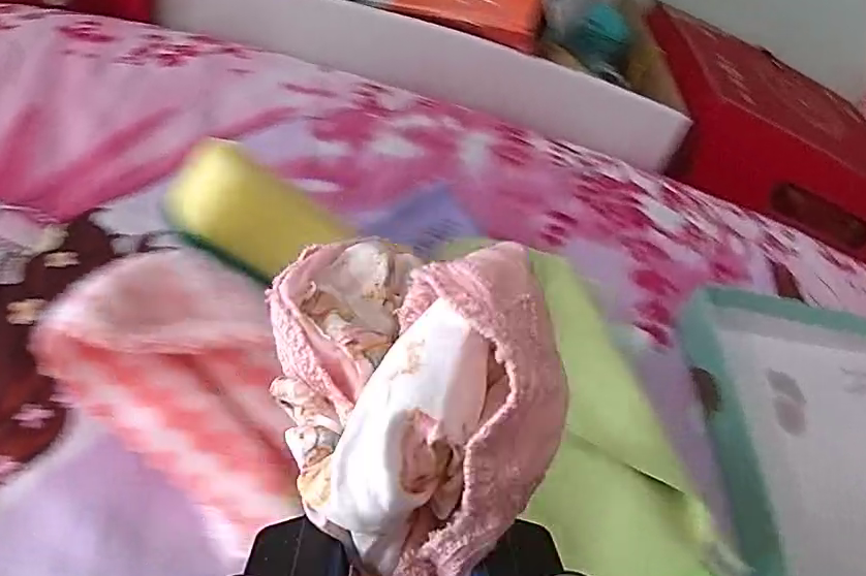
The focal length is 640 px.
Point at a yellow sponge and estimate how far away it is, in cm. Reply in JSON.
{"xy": [253, 208], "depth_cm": 19.2}
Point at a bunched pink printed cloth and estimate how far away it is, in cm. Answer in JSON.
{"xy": [419, 406], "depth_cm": 8.6}
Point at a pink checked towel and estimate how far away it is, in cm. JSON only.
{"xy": [181, 383], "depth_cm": 20.2}
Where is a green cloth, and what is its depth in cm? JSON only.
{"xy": [615, 426], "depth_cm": 21.0}
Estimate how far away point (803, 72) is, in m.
0.659
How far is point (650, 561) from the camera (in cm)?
18.8
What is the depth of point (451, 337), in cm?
8.9
